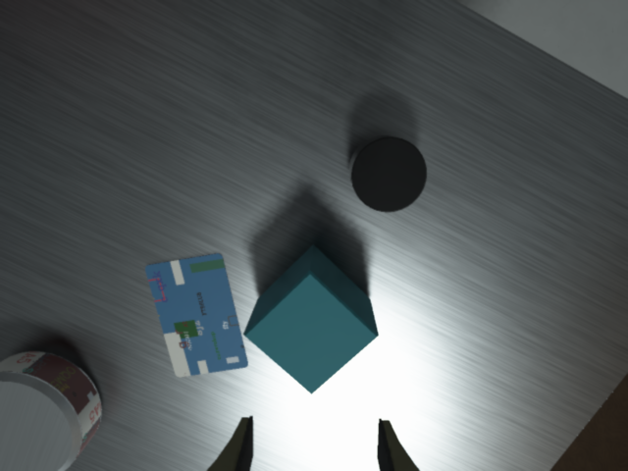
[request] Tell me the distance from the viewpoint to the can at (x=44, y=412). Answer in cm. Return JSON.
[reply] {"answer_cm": 28}
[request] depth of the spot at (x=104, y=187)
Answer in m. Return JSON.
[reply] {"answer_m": 0.28}
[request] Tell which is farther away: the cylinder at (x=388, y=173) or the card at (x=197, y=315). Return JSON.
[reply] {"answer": "card"}
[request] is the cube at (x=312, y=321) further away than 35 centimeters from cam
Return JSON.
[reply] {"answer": false}
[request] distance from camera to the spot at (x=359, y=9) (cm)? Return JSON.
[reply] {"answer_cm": 25}
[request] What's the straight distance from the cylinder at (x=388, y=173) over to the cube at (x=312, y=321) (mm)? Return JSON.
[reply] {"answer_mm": 92}
